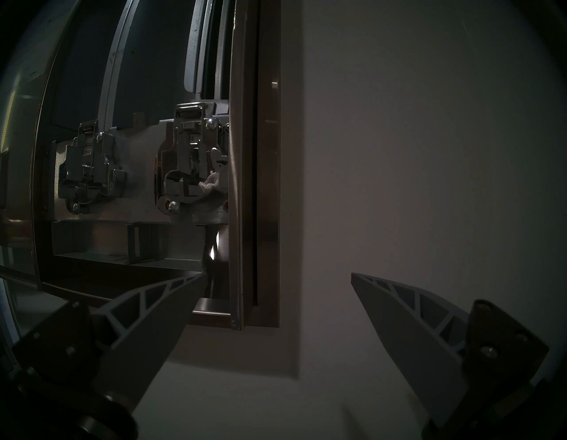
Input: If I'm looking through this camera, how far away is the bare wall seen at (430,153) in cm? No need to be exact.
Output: About 21 centimeters.
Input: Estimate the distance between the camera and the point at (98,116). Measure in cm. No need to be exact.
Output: About 21 centimeters.
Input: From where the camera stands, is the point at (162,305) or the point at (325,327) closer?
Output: The point at (162,305).
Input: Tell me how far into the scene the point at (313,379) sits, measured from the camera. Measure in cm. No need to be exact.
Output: About 24 centimeters.
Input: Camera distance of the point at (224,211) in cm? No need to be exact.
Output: About 19 centimeters.
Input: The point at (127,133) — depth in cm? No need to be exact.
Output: About 20 centimeters.
